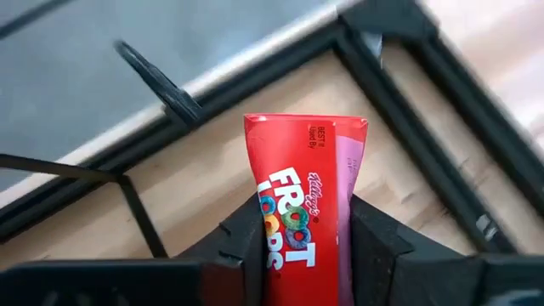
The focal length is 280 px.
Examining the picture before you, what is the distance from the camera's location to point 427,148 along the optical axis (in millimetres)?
218

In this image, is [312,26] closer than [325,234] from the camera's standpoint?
No

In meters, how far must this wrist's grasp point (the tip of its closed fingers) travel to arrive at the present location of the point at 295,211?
0.031

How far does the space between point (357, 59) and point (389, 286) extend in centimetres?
20.5

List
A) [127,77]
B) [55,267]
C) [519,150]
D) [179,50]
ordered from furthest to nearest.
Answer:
[127,77]
[179,50]
[519,150]
[55,267]

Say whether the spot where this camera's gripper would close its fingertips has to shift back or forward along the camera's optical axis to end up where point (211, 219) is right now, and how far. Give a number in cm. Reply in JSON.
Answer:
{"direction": "forward", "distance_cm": 12.4}

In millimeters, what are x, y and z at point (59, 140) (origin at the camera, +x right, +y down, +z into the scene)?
(-875, -51, 1097)

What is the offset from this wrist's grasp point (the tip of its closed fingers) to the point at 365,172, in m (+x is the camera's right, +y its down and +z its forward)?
(0.062, -0.002, 0.121)

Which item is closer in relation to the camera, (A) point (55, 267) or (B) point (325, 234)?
(A) point (55, 267)

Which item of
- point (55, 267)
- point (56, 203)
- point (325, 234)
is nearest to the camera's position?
point (55, 267)

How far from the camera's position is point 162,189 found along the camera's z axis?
0.241 metres

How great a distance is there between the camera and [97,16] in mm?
1185

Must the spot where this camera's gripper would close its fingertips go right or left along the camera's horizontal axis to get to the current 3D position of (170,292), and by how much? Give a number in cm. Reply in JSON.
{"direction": "left", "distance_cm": 2.4}

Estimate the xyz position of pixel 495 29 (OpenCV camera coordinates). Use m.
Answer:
(0.186, -0.106, 0.234)

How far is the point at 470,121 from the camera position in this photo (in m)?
0.218

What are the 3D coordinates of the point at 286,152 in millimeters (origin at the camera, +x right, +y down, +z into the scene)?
(3, 0, 82)

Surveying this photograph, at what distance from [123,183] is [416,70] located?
0.276 m

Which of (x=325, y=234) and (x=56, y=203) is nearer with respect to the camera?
(x=325, y=234)

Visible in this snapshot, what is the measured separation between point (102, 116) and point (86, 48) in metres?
0.329

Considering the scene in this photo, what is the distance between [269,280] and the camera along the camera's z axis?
76mm

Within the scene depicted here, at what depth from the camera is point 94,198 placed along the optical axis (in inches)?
9.66

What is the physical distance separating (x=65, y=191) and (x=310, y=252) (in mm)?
248

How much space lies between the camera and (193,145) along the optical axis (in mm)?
244

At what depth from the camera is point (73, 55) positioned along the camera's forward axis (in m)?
1.158

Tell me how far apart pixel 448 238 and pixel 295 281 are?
0.194m

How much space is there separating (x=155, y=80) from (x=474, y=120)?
10.05 inches

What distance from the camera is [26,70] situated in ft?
3.815
